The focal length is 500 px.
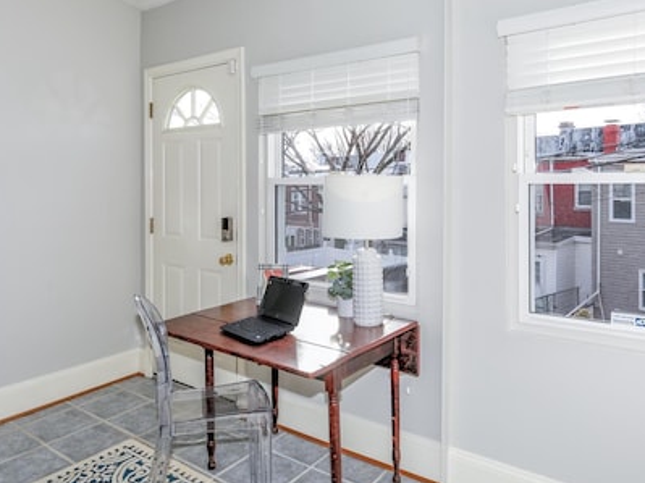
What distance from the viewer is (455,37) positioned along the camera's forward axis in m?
2.11

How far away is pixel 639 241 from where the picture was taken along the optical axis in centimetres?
180

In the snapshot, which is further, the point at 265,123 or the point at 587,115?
the point at 265,123

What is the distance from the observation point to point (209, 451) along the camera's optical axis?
2531 millimetres

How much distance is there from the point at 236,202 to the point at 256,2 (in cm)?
117

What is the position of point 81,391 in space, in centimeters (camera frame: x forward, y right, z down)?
(346, -156, 97)

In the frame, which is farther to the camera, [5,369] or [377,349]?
[5,369]

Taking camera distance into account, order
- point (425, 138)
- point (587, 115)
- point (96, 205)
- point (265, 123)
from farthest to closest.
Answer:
1. point (96, 205)
2. point (265, 123)
3. point (425, 138)
4. point (587, 115)

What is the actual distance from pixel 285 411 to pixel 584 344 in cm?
166

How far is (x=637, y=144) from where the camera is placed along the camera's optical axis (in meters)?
1.76

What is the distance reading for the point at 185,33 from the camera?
3276 millimetres

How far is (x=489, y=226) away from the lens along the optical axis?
208 centimetres

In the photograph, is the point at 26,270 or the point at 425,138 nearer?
the point at 425,138

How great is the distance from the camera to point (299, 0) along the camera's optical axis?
263 centimetres

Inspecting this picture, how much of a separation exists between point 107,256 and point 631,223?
10.4 feet

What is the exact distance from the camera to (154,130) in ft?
11.7

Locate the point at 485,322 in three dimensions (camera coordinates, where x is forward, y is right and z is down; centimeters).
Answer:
(213, 71, 34)

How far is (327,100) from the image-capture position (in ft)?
8.34

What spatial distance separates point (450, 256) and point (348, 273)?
48 centimetres

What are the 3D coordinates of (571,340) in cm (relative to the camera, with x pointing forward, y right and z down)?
(192, 98, 38)

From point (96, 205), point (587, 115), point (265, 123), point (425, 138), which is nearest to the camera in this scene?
point (587, 115)

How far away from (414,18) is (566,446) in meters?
1.92

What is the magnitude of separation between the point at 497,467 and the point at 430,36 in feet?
6.23
